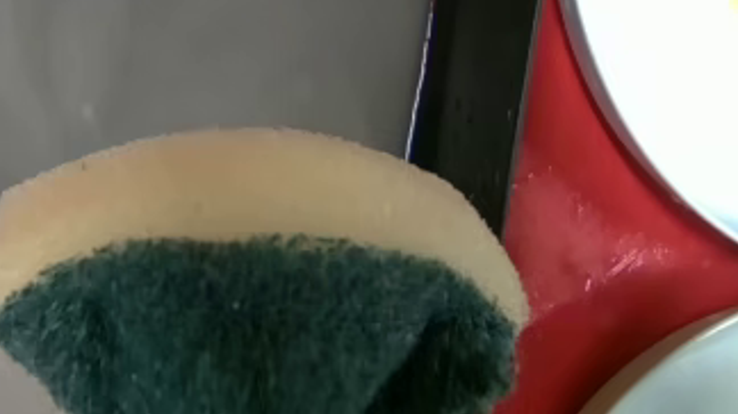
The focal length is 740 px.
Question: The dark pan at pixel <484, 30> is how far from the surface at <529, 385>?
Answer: 9.4 centimetres

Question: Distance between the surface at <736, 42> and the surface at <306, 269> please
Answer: Best guess: 19.0 centimetres.

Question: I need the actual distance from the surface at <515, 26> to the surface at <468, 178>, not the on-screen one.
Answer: Straight line: 3.4 centimetres.

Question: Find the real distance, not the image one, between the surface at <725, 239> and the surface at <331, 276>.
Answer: About 18.5 centimetres.

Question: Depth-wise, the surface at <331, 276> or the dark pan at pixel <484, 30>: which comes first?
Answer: That's the surface at <331, 276>.

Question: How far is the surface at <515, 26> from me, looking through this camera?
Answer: Around 16.1 centimetres.

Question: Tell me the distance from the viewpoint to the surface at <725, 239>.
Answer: Depth: 22.0 centimetres.

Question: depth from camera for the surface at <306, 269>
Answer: About 6.2 centimetres.

